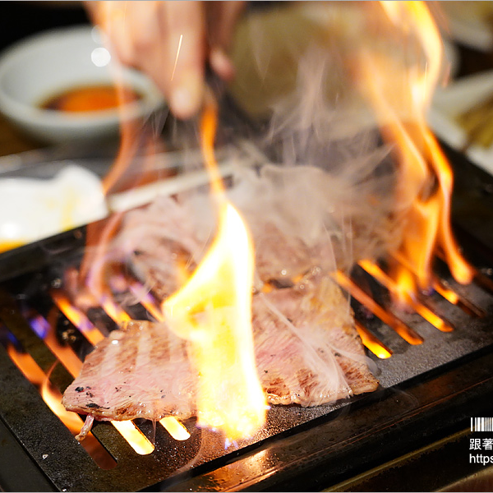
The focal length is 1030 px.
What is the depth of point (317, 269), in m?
0.41
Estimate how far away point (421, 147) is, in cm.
45.1
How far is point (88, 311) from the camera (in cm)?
40.2
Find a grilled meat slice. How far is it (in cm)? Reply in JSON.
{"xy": [282, 358], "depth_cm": 37.3}
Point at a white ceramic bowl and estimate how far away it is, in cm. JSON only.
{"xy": [61, 75], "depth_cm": 69.7}
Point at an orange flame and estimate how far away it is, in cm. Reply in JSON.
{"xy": [222, 316], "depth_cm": 38.6}
